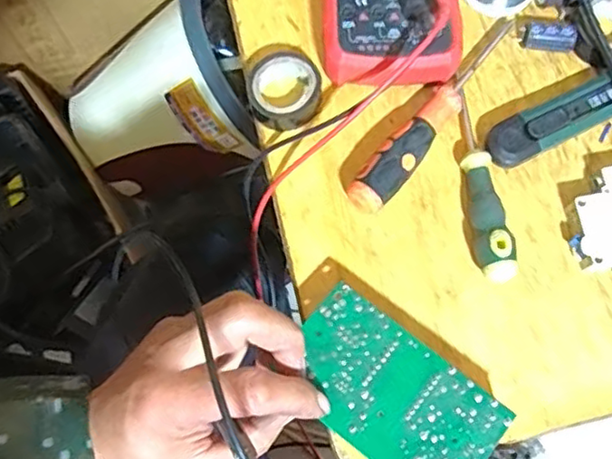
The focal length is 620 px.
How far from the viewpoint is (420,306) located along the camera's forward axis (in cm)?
37.3

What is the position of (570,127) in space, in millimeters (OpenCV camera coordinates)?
(173, -66, 397)

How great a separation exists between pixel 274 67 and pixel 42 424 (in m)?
0.251

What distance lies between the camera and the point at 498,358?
362 millimetres

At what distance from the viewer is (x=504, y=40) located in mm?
428

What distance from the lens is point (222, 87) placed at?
736 mm

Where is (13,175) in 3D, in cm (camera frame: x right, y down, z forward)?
(-33.2, -5.8, 75.0)

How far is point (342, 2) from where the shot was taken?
1.304 feet

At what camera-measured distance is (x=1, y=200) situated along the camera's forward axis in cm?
73.8

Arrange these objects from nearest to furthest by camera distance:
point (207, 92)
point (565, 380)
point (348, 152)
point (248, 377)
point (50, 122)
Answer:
point (248, 377) → point (565, 380) → point (348, 152) → point (207, 92) → point (50, 122)

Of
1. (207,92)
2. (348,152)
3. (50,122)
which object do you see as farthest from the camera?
(50,122)

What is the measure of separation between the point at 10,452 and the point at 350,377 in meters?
0.175

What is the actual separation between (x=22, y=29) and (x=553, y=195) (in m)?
0.702

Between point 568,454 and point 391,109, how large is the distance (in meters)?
0.672

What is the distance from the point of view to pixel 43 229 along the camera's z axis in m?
0.705

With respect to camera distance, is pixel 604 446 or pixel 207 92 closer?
pixel 207 92

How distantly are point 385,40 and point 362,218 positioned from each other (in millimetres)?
110

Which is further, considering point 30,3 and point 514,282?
point 30,3

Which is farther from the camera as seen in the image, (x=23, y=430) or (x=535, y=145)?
(x=535, y=145)

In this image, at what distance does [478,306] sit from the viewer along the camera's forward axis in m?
0.371

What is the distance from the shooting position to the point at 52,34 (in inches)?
33.44

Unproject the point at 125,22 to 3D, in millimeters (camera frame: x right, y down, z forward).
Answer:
(-230, -265, 861)

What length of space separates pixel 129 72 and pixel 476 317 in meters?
0.592
